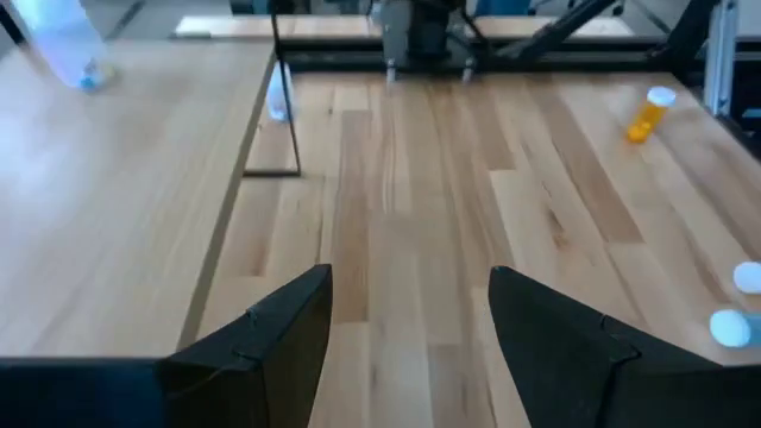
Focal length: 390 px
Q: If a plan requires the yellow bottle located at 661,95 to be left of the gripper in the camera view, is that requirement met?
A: no
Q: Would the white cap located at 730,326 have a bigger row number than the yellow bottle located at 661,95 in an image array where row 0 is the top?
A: yes
